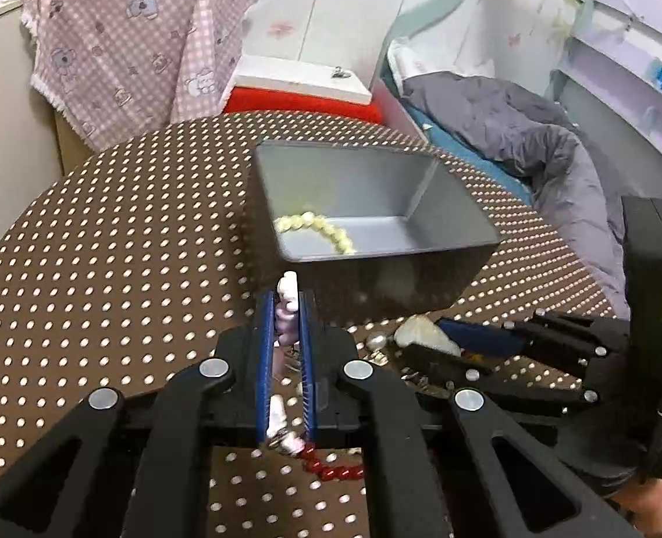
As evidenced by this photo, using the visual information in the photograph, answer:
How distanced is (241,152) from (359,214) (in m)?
0.122

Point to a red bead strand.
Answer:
[334,471]

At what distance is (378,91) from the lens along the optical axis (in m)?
1.495

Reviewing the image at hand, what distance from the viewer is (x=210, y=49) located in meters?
0.681

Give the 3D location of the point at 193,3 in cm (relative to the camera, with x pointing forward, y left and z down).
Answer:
(60.2, 29.6, -58.6)

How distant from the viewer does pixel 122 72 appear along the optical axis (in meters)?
0.681

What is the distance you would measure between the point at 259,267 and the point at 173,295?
0.054m

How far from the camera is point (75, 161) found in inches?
34.08

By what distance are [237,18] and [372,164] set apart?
3.787 ft

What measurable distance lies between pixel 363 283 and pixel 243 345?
97 mm

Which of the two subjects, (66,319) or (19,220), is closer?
(66,319)

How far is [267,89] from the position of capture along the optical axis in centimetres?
121.9

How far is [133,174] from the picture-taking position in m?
0.246

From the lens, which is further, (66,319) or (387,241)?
(387,241)

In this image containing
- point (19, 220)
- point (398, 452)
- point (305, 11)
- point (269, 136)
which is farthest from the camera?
point (305, 11)

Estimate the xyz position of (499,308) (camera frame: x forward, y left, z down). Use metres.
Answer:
(0.265, -0.134, 0.035)

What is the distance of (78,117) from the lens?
731 mm

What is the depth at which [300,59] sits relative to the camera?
1418 millimetres

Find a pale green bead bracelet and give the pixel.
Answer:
(319, 227)
